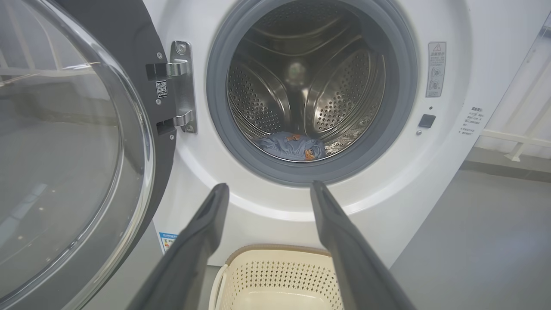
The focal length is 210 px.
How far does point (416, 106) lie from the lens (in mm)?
345

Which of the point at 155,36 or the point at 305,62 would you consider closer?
the point at 155,36

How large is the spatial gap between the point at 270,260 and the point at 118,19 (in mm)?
506

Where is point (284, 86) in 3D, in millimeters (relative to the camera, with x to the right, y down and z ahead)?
(33, -195, 658)

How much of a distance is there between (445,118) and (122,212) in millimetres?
484

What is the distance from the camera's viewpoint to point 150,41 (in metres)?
0.241

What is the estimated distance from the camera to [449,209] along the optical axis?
2.860 feet

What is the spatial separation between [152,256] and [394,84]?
0.649 meters

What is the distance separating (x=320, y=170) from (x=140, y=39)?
0.359m

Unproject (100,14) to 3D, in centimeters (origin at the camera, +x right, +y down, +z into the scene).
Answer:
(-15.7, -12.2, 18.2)

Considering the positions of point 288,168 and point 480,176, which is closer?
point 288,168

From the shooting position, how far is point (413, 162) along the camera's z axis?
0.392 m

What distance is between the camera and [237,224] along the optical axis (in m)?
0.455

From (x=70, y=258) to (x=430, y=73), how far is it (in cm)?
51.9

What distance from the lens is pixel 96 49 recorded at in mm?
143

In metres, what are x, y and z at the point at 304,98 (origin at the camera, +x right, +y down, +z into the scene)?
(0.096, -0.162, 0.678)

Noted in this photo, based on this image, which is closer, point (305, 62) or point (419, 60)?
point (419, 60)

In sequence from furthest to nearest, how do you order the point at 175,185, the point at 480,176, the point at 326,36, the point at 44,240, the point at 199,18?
the point at 480,176 > the point at 326,36 > the point at 175,185 > the point at 199,18 > the point at 44,240

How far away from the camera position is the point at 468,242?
72.1cm

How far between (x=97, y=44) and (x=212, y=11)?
184mm

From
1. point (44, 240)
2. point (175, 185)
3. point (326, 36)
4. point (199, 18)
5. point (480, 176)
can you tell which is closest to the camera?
point (44, 240)

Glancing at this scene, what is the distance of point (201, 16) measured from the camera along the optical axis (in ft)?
0.934

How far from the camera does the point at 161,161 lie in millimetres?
305
